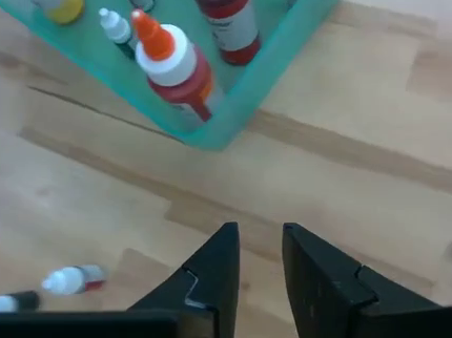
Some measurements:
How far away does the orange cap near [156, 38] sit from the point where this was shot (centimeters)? Estimated at 15.4 centimeters.
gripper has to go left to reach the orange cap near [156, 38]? Yes
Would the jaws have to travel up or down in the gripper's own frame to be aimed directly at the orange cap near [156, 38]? It's up in the gripper's frame.
